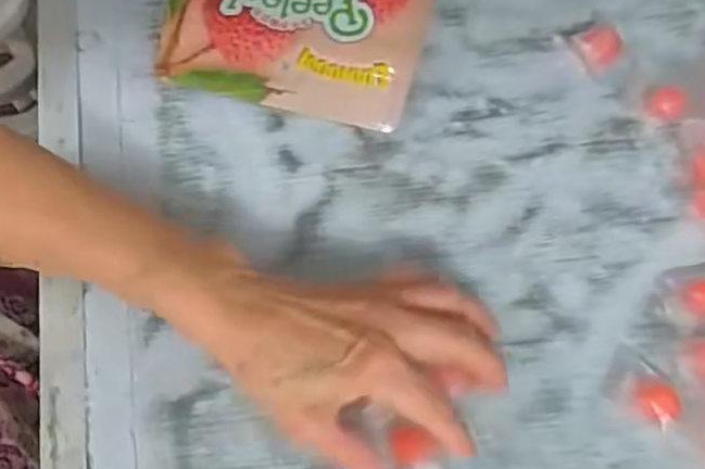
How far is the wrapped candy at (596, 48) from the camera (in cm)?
42.4
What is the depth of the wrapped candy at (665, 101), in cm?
41.3
